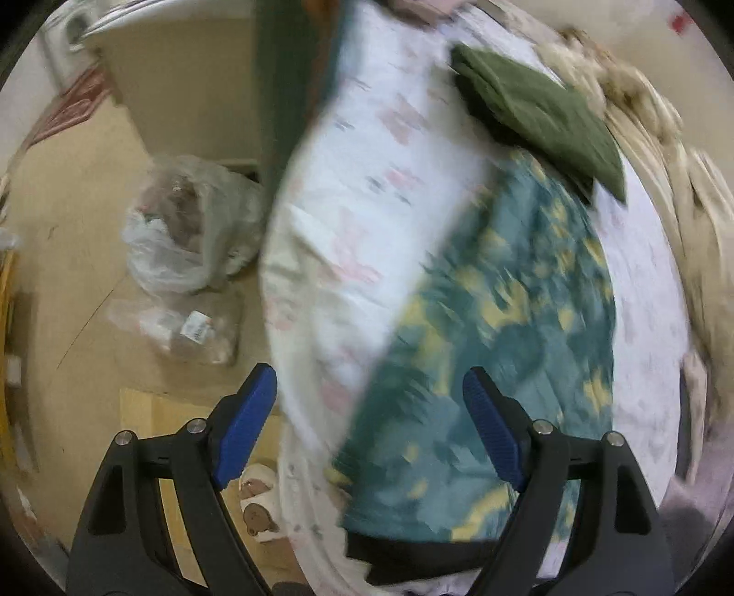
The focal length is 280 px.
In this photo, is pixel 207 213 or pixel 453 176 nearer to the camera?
pixel 453 176

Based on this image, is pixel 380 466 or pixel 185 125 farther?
pixel 185 125

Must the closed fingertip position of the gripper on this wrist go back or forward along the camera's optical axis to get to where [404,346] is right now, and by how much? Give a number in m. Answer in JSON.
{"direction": "forward", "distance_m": 0.042}

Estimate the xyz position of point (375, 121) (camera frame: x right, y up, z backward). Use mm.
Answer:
(7, 170, -239)

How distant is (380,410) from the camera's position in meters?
0.158

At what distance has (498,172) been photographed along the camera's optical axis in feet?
0.928

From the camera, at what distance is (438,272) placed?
200mm

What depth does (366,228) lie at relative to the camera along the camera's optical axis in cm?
21.1

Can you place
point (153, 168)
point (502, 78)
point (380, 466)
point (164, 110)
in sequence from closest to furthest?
point (380, 466), point (502, 78), point (164, 110), point (153, 168)

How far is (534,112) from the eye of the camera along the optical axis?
23.0 cm

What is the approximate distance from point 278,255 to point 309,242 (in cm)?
2.8

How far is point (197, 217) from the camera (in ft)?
1.621

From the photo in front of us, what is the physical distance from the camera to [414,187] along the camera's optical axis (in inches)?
9.44

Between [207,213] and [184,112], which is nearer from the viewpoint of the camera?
[184,112]

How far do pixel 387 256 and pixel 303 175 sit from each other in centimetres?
9.3

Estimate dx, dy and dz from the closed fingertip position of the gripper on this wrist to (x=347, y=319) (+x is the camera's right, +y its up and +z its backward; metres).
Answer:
(-0.013, 0.019, -0.054)

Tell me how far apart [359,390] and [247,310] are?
0.485 meters

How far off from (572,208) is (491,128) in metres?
0.143

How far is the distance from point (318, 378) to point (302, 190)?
0.138 meters

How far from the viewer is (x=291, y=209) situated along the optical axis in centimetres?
19.7

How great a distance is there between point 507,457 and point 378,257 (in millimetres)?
164

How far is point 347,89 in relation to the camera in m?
0.227

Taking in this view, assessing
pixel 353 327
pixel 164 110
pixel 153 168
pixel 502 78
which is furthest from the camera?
pixel 153 168

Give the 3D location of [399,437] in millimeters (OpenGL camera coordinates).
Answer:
(18, -83, -150)

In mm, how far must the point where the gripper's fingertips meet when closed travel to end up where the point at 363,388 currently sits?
44

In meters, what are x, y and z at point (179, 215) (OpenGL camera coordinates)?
(-0.392, 0.167, -0.476)

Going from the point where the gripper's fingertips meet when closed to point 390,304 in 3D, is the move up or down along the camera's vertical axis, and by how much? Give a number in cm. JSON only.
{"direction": "up", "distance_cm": 2.9}
